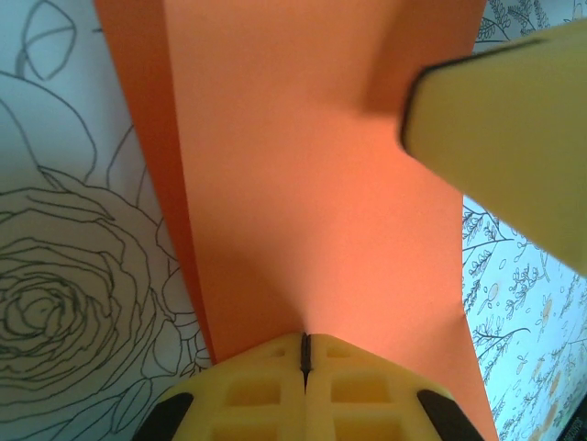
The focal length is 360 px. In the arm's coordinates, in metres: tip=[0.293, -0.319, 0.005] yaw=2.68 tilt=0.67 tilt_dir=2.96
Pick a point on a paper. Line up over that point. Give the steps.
Paper: pixel (312, 184)
Spot straight below the gripper: (301, 350)
Error right in the image ≈ 0.004 m
Error up in the image ≈ 0.044 m
Image right, in the arm's axes = (cos(yaw), sin(yaw)) = (cos(2.68), sin(2.68)) = (-0.895, 0.445)
Image up, in the arm's axes = (-sin(yaw), cos(yaw)) = (-0.445, -0.895)
Move = error right × image right + error up × image up = 0.004 × (-0.895, 0.445) + 0.044 × (-0.445, -0.895) = (-0.023, -0.038) m
Goal = tip + move = (0.293, -0.319) + (-0.023, -0.038) = (0.270, -0.357) m
Distance to move = √((-0.023)² + (-0.038)²) = 0.044 m
Lined up before moving (within 0.02 m)? 0.044 ≥ 0.02, so no
